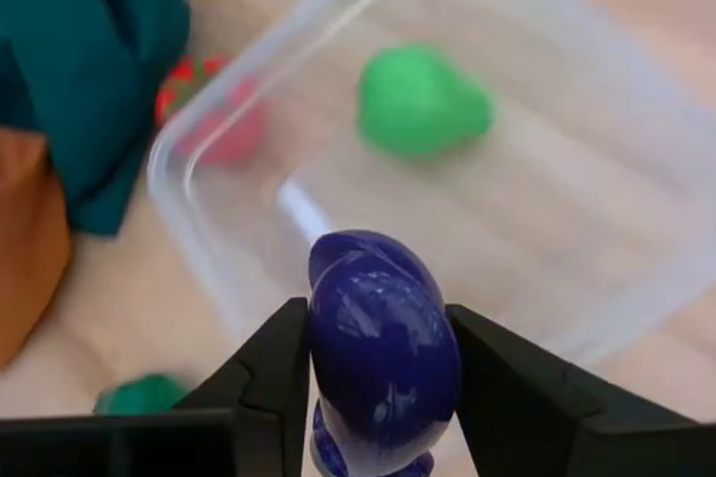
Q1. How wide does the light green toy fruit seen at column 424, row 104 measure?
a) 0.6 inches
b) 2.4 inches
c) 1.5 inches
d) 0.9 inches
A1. b) 2.4 inches

